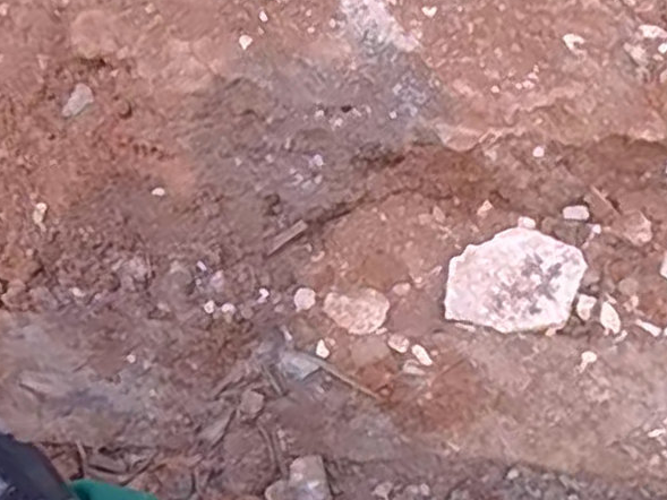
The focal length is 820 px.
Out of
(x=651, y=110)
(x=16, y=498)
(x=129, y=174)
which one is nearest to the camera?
(x=16, y=498)

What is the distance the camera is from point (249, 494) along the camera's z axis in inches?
29.46

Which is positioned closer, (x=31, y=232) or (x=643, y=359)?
(x=643, y=359)

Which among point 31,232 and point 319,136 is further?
point 31,232

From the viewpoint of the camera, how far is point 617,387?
759 millimetres

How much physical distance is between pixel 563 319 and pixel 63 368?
490 mm

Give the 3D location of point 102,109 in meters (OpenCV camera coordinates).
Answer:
(-0.239, -0.146, 0.839)

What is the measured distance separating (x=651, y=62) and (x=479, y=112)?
0.166m

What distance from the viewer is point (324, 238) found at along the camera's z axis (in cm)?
84.7

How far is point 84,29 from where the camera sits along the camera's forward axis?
849 mm

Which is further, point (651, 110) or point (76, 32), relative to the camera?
point (76, 32)

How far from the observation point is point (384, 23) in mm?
787

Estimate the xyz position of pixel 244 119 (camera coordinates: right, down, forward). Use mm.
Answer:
(-87, -126, 790)

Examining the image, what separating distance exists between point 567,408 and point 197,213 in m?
0.405

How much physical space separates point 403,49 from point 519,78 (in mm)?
110

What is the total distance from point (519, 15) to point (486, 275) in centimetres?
24.9

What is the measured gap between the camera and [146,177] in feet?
2.775

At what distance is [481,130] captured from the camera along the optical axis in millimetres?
748

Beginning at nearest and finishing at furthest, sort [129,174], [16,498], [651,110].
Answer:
1. [16,498]
2. [651,110]
3. [129,174]

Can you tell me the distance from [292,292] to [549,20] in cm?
36.2

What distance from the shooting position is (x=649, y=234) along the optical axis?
2.581 feet

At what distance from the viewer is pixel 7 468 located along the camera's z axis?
0.244 m

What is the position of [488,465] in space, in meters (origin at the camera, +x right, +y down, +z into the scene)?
(0.136, 0.190, 0.739)
